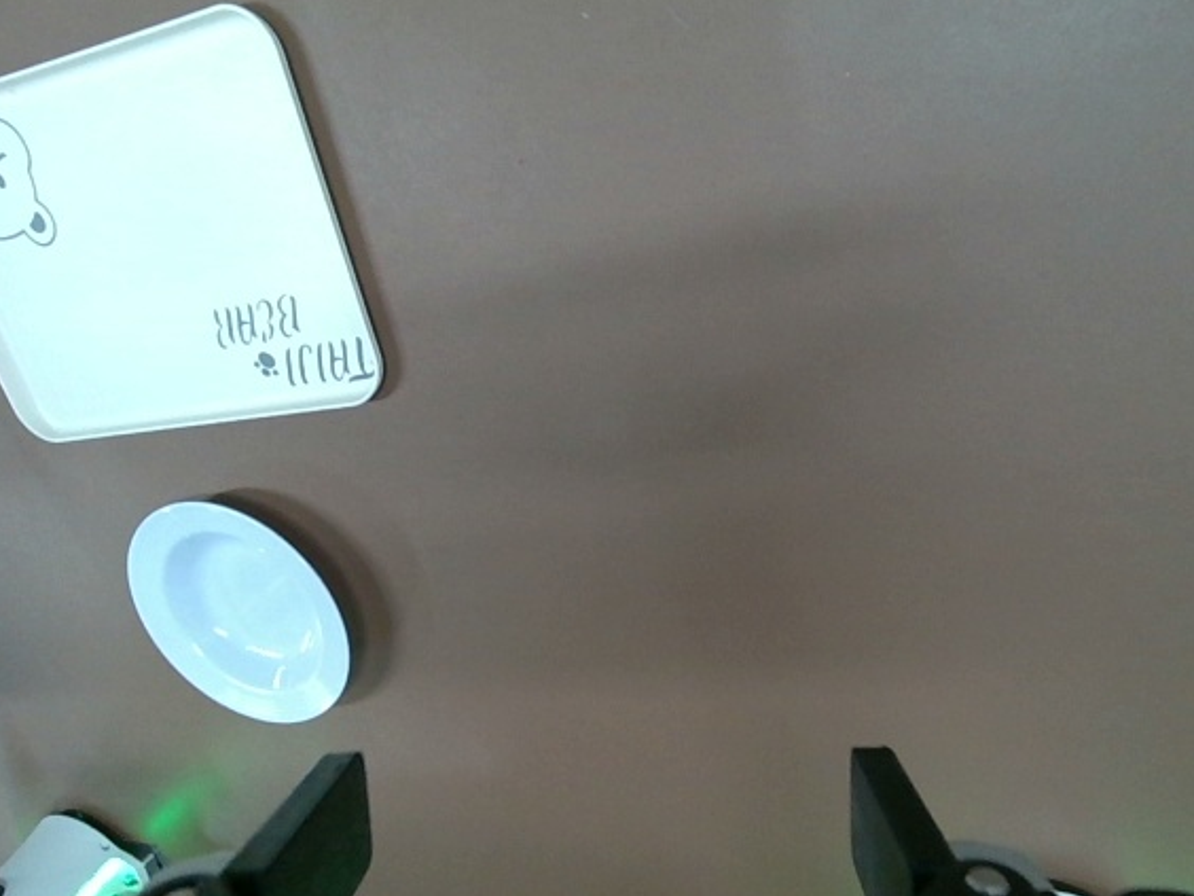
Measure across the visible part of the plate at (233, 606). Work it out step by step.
Real span ≈ 21.8 cm
Opposite edges: (146, 518), (331, 704)
Span in the image = √((331 - 146)² + (704 - 518)²) = 262 px
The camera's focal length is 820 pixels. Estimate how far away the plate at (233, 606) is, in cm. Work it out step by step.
Depth = focal length × real span / span in the image = 820 × 21.8 / 262 = 68.2 cm
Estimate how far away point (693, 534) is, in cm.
57.2
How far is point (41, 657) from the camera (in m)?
0.858
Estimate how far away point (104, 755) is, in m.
0.898
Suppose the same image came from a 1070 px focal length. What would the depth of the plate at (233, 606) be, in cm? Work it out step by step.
Depth = focal length × real span / span in the image = 1070 × 21.8 / 262 = 89.0 cm
